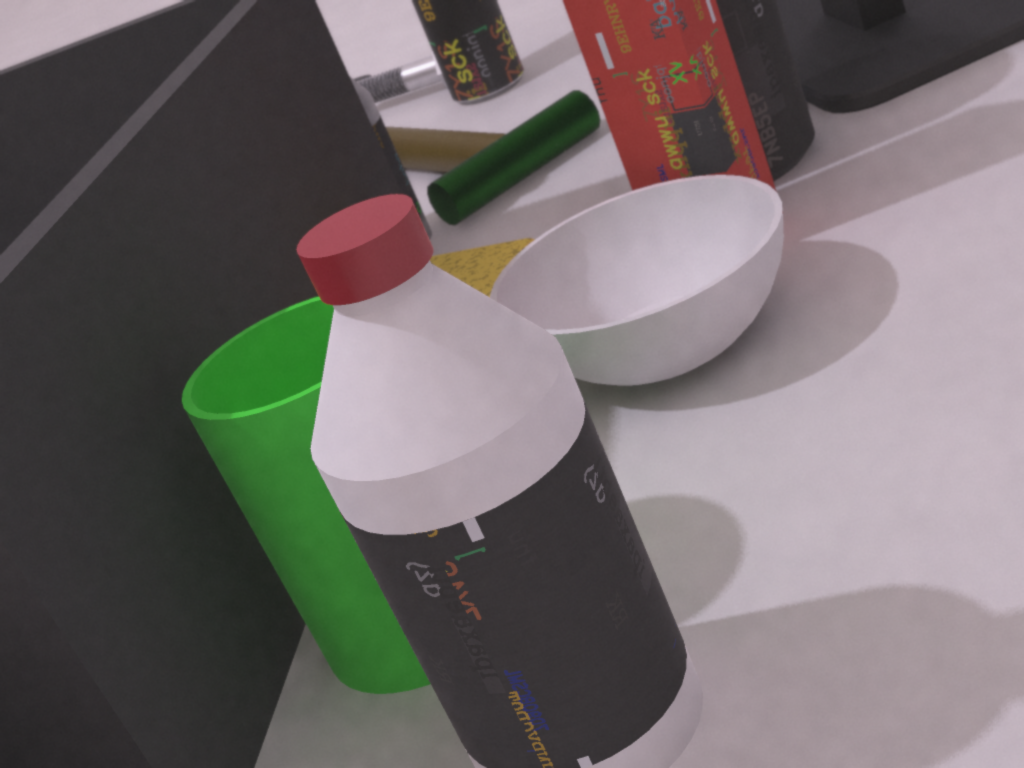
measured depth of the bowl at (x=649, y=272) = 62.8 cm.
depth of the hammer at (x=492, y=154) = 80.9 cm.
point-to-point distance the bowl at (x=649, y=272)–the hammer at (x=492, y=154) = 20.9 cm.
the bottle at (x=490, y=510) → the spot at pixel (x=563, y=729) length = 6.9 cm.
the spot at pixel (x=19, y=575) camera distance = 37.9 cm.
the spot at pixel (x=381, y=657) z distance from camera = 46.1 cm.
larger camera distance the bottle at (x=490, y=510) or the spot at pixel (x=684, y=667) = The spot at pixel (x=684, y=667).
the spot at pixel (x=803, y=708) camera distance = 39.5 cm.
